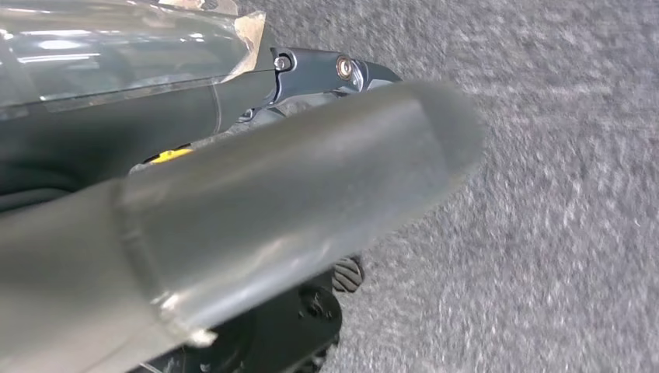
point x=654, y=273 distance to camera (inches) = 7
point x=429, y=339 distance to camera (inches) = 11
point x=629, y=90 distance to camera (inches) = 6
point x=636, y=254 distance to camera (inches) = 7
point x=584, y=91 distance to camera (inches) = 7
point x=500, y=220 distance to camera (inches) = 8
